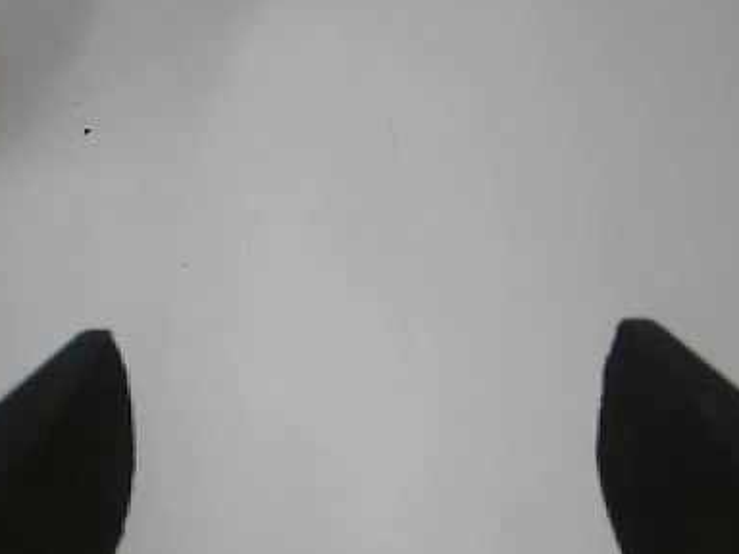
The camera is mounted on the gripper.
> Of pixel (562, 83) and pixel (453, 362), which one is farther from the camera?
Pixel (562, 83).
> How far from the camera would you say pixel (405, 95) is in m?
Approx. 0.436 m.
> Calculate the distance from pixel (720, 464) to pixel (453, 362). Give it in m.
Approx. 0.275 m.
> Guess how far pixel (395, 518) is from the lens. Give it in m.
Approx. 0.332 m.
